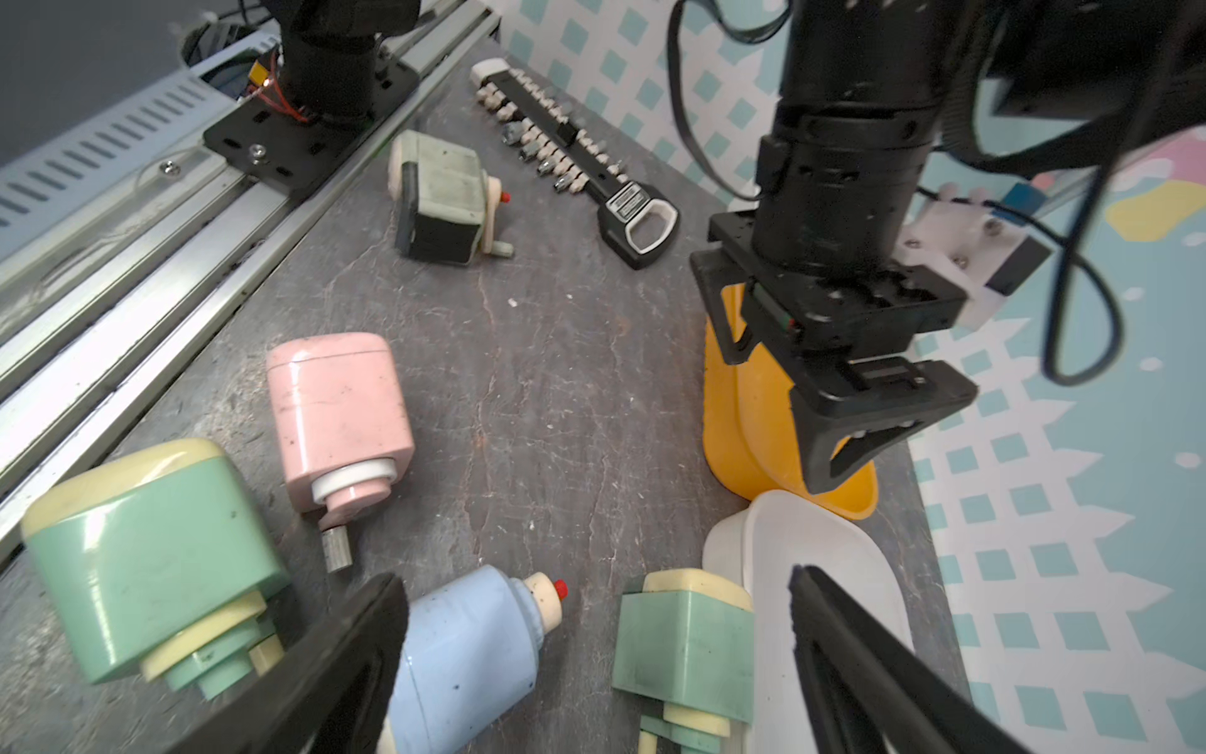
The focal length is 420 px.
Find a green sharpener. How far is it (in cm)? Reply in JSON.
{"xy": [679, 647], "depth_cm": 22.7}
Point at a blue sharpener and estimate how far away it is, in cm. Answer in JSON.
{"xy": [471, 653], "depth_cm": 16.9}
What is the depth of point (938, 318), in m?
0.169
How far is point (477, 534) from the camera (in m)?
0.275
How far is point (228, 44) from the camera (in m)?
0.351
